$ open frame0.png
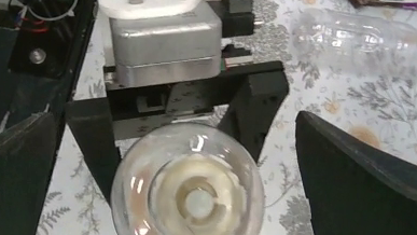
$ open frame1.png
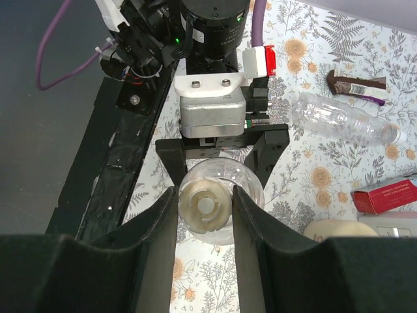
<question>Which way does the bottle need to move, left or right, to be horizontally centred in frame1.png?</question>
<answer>Left</answer>
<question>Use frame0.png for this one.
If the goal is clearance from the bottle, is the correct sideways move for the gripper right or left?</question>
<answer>Left</answer>
